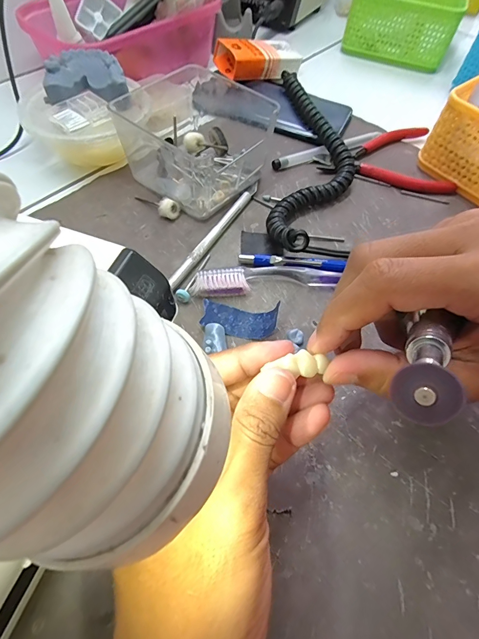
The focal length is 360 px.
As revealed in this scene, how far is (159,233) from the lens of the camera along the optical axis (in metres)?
0.283

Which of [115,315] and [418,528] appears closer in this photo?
[115,315]

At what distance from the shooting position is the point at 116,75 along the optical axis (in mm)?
285

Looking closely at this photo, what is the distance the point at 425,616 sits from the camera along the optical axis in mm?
167

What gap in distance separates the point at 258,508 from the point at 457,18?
543 mm

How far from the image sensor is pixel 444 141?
315 mm

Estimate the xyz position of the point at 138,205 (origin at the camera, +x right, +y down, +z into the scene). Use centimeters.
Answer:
(-8.4, -9.4, 29.5)

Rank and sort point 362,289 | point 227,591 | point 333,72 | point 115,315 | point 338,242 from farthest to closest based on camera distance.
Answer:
point 333,72 → point 338,242 → point 362,289 → point 227,591 → point 115,315

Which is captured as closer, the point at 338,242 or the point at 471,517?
the point at 471,517

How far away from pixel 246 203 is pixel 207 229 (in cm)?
4.3

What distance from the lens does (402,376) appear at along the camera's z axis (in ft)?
0.314

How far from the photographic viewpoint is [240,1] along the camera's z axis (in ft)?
1.562

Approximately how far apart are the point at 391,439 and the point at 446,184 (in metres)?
0.246

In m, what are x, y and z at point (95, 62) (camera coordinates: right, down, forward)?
(-0.123, -0.219, 0.306)

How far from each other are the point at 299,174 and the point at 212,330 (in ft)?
0.617

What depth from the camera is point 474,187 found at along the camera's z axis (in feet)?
1.031

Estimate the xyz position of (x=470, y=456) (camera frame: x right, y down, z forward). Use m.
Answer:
(0.133, 0.079, 0.206)

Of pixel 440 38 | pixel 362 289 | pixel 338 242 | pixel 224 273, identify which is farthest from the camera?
pixel 440 38

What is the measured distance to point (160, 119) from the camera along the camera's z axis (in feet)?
1.151

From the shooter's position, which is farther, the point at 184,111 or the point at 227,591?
the point at 184,111

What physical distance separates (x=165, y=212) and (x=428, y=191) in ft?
0.769

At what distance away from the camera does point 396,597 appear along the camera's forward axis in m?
0.170

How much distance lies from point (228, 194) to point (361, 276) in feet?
0.629
